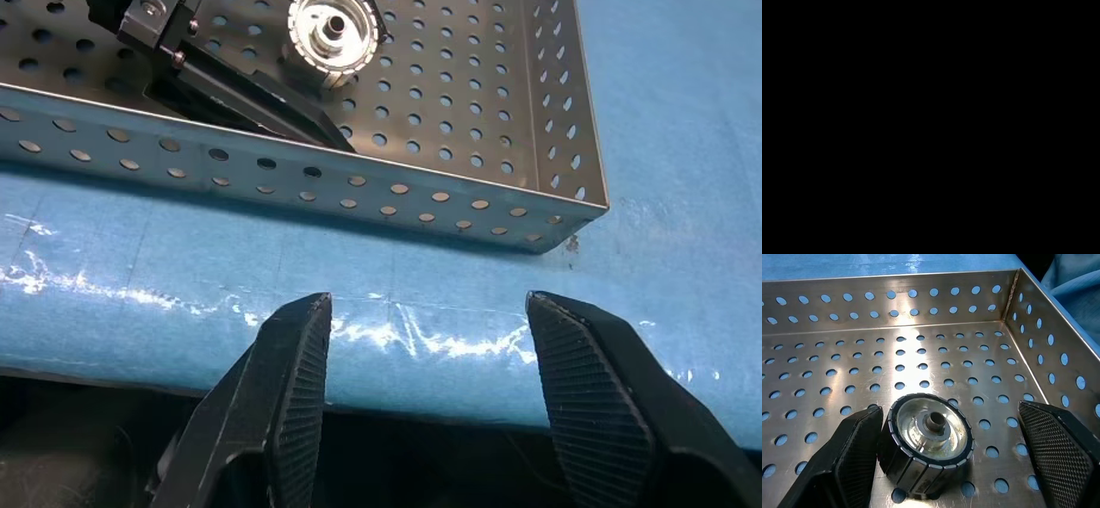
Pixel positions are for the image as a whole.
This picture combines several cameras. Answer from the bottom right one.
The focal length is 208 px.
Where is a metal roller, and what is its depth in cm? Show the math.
Pixel: (925, 441)
Edges: (878, 444), (973, 448)
Size in the image = √((973 - 878)² + (448 - 444)²) = 95 px
True size ≈ 3.9 cm
Depth = focal length × true size / size in the image = 208 × 3.9 / 95 = 8.5 cm
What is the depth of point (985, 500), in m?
0.091
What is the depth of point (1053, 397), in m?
0.123
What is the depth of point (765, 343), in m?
0.161
